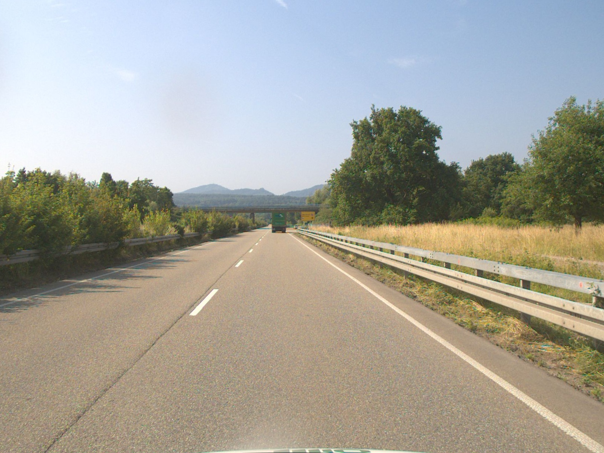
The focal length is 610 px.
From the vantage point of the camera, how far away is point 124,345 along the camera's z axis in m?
7.81

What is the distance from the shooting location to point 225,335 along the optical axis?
8.61m

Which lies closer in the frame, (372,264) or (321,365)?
(321,365)

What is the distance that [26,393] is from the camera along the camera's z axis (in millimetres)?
5541

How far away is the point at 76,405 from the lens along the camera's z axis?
17.2 ft

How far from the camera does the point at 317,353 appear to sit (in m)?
7.39

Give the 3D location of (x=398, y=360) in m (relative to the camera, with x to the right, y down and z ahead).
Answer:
(1.13, 1.49, 7.14)

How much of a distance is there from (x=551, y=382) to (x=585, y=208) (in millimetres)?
29193

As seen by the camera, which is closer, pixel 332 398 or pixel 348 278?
pixel 332 398

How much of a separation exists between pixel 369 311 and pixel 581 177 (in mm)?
24150

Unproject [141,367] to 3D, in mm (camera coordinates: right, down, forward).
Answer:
(-1730, 1452, 6553)

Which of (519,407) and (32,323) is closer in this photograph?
(519,407)

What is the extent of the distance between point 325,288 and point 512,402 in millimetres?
9821

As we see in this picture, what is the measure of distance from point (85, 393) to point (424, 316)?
21.0 feet

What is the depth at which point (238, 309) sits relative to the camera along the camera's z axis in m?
11.2

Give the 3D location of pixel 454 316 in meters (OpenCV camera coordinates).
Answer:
(2.65, 1.49, 10.69)

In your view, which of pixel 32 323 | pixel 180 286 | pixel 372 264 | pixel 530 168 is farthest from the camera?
pixel 530 168

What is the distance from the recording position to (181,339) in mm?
8199

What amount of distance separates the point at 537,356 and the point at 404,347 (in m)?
1.57

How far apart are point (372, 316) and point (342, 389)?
4783 millimetres

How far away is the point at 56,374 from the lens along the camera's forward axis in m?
6.31

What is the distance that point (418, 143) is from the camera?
78417 millimetres

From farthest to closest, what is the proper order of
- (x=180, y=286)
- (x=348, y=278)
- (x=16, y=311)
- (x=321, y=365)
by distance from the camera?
(x=348, y=278) → (x=180, y=286) → (x=16, y=311) → (x=321, y=365)
